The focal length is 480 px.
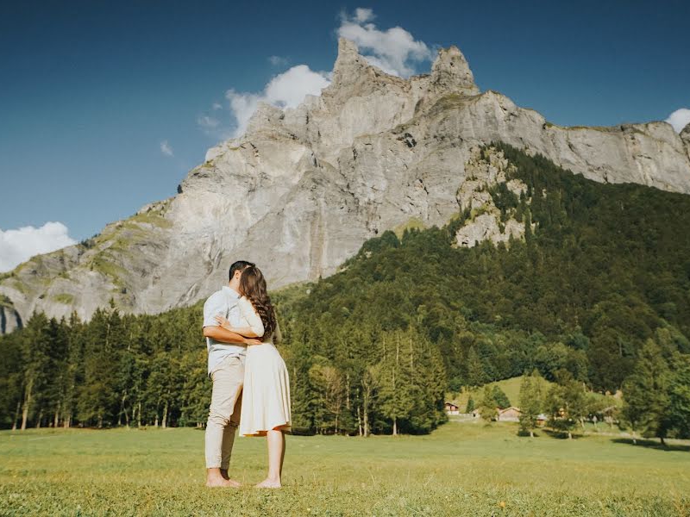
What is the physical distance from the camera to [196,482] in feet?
26.7

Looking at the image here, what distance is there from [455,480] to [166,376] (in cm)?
6149

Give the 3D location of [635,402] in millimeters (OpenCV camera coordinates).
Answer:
(39346, 19651, 64779)

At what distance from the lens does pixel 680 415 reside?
181 ft

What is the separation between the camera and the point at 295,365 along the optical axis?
71.1 meters

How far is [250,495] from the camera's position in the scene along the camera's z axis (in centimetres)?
600

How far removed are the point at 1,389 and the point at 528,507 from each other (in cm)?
7232

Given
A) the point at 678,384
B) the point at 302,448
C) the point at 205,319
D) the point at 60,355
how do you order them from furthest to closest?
1. the point at 60,355
2. the point at 678,384
3. the point at 302,448
4. the point at 205,319

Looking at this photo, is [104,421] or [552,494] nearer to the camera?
[552,494]

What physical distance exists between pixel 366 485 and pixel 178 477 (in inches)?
179

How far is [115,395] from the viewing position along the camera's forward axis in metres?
60.5

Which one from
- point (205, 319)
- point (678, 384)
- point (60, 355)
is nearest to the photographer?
point (205, 319)

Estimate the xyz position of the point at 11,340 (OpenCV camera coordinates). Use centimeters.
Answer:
(-4803, 1193, 6813)

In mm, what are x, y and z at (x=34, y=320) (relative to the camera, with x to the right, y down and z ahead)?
(-44676, 9043, 67972)

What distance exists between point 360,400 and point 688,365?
4131 cm

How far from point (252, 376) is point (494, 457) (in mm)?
33338

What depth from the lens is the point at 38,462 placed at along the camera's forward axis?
1837 centimetres

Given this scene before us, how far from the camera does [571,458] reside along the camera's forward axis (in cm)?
3731

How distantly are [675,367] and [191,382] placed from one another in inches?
2483

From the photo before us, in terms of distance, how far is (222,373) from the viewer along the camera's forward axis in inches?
298

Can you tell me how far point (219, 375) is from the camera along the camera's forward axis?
7573mm

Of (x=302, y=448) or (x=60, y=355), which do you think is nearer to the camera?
(x=302, y=448)

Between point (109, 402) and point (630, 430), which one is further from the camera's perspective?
point (630, 430)
